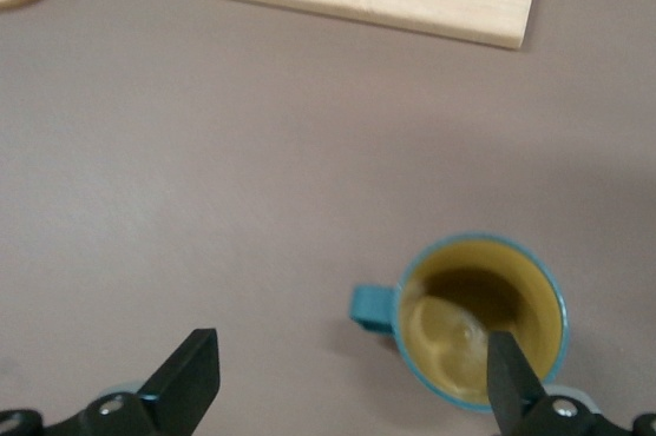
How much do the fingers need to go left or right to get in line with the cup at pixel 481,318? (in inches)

2.7 to the right

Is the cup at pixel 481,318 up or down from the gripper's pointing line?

down

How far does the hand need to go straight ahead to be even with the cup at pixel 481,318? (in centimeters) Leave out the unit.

10.0

